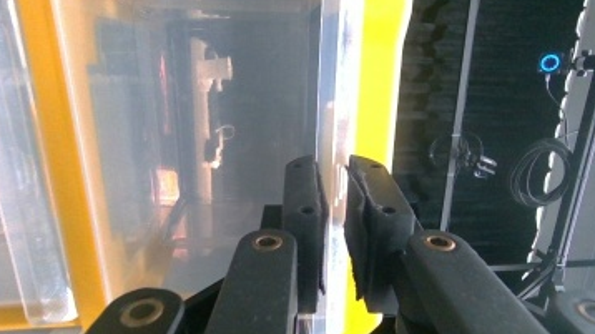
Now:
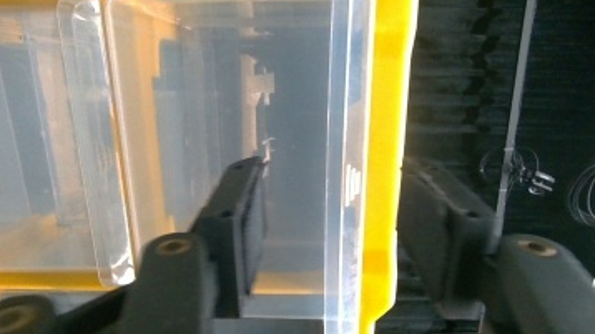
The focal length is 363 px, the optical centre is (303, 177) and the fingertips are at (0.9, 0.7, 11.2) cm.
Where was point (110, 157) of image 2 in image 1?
[34, 155]
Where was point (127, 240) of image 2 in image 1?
[62, 263]
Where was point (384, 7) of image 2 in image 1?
out of view
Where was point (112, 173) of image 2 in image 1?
[38, 177]
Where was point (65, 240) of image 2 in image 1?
out of view
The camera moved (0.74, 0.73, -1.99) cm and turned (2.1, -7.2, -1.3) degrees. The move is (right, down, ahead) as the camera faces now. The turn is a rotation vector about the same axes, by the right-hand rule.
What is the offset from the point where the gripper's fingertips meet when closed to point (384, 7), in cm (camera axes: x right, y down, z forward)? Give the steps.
Match in image 1: out of view, so can't triangulate
Estimated depth ≈ 11.7 cm
Right of the camera = (x − centre x) × depth / focal length = (384 − 303) × 11.7 / 363 = 2.6 cm
Down from the camera = (y − centre y) × depth / focal length = (7 − 177) × 11.7 / 363 = -5.5 cm
From the fingertips = (right, down, depth) − fingertips = (2.6, -5.5, 11.7) − (0.9, 0.7, 11.2) = (1.7, -6.2, 0.5) cm
Between the fingers? no
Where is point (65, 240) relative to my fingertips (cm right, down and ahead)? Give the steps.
Match in image 1: out of view, so can't triangulate
Estimated depth ≈ 16.3 cm
Right of the camera = (x − centre x) × depth / focal length = (65 − 303) × 16.3 / 363 = -10.7 cm
Down from the camera = (y − centre y) × depth / focal length = (240 − 177) × 16.3 / 363 = 2.8 cm
From the fingertips = (right, down, depth) − fingertips = (-10.7, 2.8, 16.3) − (0.9, 0.7, 11.2) = (-11.6, 2.1, 5.1) cm
Between the fingers? no
